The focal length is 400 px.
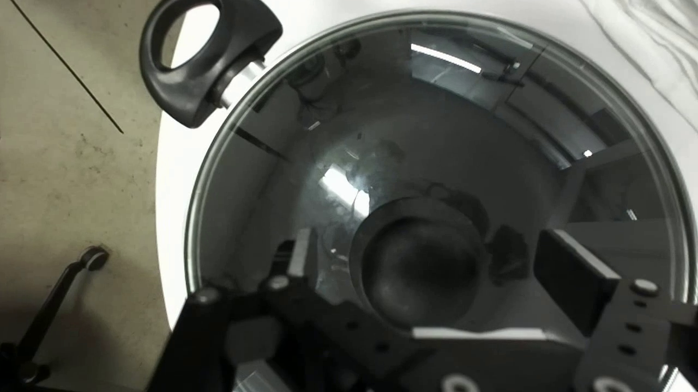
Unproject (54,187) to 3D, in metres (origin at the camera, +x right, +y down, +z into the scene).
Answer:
(-0.901, -0.028, 1.223)

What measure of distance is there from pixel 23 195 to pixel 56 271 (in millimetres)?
258

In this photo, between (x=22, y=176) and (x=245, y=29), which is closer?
(x=245, y=29)

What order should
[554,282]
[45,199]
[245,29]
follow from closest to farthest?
1. [554,282]
2. [245,29]
3. [45,199]

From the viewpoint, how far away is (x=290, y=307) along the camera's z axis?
105mm

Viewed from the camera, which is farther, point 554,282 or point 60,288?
point 60,288

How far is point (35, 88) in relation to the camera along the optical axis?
1215 mm

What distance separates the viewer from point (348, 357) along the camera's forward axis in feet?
0.275

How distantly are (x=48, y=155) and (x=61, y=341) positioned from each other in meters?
0.570

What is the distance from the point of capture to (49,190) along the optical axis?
1.225 meters

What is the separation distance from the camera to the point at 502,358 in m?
0.090

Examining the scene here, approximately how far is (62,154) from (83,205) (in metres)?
0.166

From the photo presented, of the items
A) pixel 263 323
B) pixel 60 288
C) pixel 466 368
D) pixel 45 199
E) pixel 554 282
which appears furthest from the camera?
pixel 45 199

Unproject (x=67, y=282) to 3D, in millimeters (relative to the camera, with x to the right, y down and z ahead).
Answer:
(-791, 241, 1120)

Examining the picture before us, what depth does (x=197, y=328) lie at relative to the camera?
95mm

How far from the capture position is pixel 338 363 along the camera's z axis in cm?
8.8

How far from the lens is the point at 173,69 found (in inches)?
8.84

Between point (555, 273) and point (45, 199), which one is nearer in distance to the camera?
point (555, 273)

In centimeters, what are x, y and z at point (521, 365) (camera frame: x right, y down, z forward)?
(3.8, 3.7, 8.8)

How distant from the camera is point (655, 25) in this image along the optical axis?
0.863 feet

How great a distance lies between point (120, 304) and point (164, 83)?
121.4 centimetres

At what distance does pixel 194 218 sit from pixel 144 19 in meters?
1.180

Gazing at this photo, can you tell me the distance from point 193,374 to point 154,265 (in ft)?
4.125
